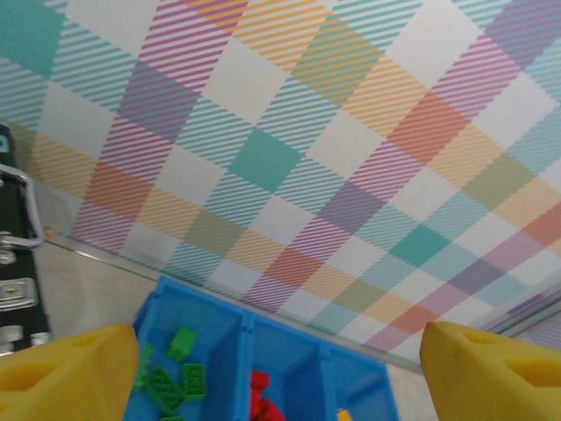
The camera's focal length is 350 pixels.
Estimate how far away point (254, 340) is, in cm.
59.0
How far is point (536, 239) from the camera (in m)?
0.66
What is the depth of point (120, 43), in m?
0.42
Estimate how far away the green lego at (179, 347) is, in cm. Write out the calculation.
Actual size ≈ 4.9 cm
Opposite edges: (173, 358), (190, 330)
Size in the image = sqrt((190 - 173)^2 + (358 - 330)^2) = 33 px
Depth = focal length * actual size / size in the image = 350 * 4.9 / 33 = 52.0 cm
